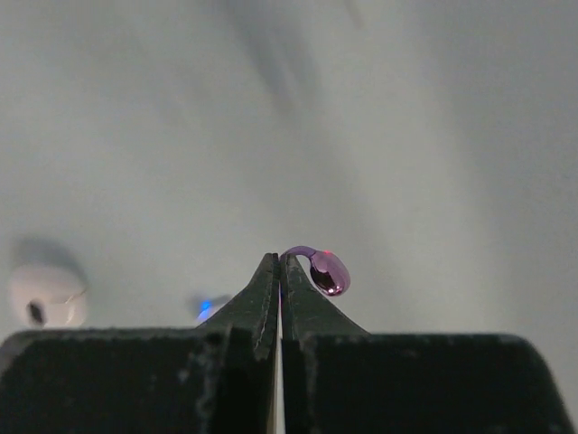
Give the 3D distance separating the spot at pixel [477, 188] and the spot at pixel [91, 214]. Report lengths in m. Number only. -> 0.227
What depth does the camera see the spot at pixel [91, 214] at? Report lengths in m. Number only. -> 0.246
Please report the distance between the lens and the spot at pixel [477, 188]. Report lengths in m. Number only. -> 0.194
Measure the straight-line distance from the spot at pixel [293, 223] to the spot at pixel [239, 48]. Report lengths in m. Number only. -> 0.097
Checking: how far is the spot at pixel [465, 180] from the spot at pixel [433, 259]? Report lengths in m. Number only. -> 0.045
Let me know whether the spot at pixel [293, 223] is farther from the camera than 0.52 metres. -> no
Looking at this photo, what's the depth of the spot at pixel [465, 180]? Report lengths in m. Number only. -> 0.194
